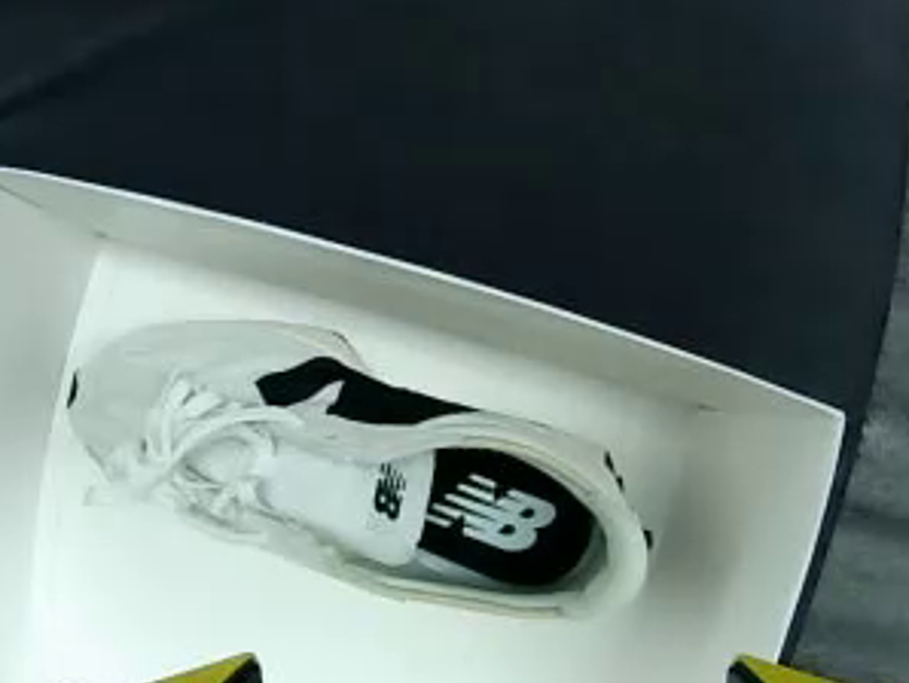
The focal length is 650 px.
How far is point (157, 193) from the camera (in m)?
0.327
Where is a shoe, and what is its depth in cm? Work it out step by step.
Pixel: (248, 425)
Endpoints: (325, 569), (391, 386)
Span in pixels = √((391 - 325)² + (569 - 386)²) = 195 px
Real span ≈ 8.4 cm
Distance from the camera = focal length × real span / span in pixels = 650 × 8.4 / 195 = 28.0 cm
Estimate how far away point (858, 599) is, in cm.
36.9
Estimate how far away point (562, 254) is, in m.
0.345
